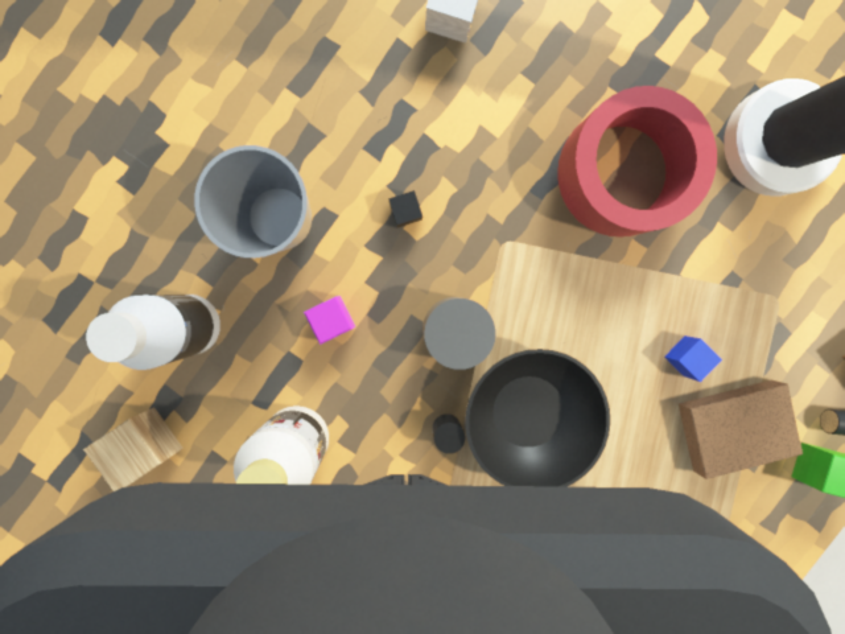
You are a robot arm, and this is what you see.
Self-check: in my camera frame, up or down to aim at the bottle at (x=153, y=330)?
Up
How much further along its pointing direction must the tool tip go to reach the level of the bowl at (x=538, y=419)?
Approximately 287 mm
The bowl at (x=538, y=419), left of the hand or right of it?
Right
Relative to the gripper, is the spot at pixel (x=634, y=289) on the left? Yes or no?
No
